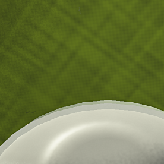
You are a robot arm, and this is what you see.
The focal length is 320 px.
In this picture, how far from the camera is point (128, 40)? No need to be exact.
about 17 cm
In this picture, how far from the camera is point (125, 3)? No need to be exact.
about 16 cm
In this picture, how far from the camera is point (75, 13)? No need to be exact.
about 16 cm
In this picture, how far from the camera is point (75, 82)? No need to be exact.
about 18 cm
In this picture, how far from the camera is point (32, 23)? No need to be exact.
about 17 cm
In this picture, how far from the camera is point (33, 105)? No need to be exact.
about 19 cm
